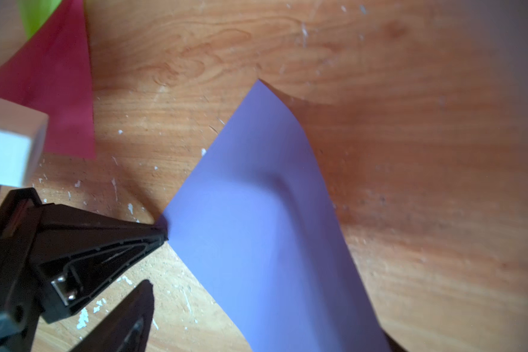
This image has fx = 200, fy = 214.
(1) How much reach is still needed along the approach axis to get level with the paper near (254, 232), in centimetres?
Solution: 5.3 centimetres.
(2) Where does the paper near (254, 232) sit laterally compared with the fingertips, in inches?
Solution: Right by 0.5 inches.
